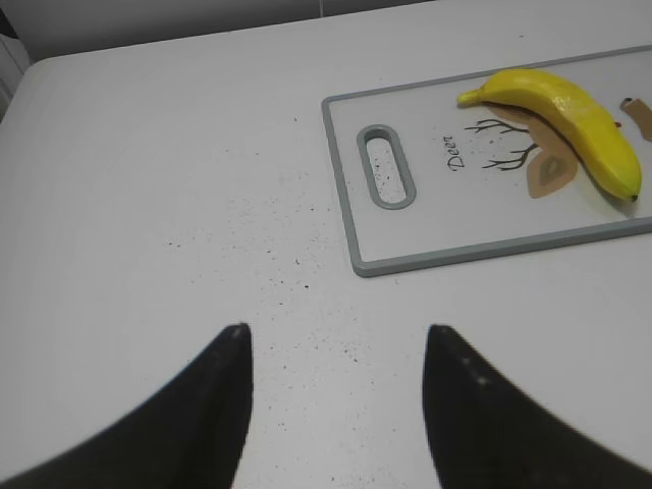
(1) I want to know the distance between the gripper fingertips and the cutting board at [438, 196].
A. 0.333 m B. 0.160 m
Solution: A. 0.333 m
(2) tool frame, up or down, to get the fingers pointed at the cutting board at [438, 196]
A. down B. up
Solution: A. down
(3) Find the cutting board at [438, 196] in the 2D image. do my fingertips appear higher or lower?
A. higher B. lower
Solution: B. lower
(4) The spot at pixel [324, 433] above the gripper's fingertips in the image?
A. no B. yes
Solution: A. no
